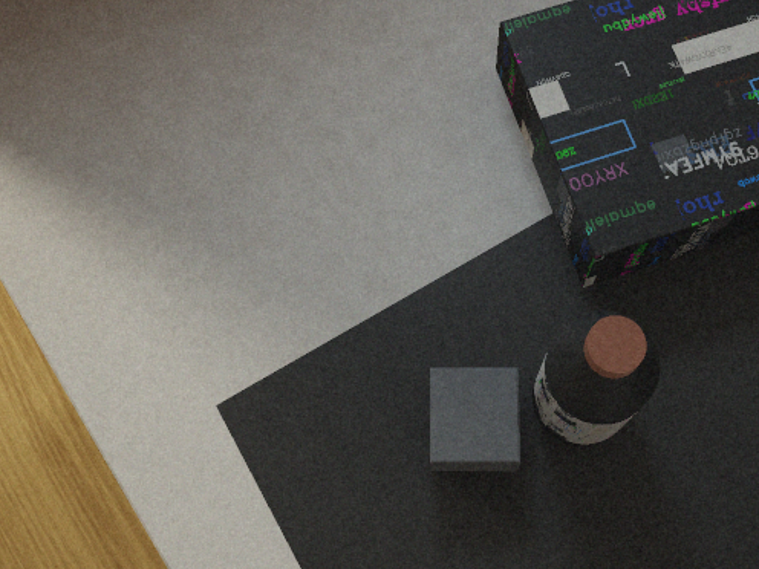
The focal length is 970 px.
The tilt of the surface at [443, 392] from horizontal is 0°.
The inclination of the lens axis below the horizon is 72°.
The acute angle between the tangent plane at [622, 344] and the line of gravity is 90°.
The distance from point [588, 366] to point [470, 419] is 10.9 cm.
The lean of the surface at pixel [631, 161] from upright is 90°.
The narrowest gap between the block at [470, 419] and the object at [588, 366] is 1.1 cm.
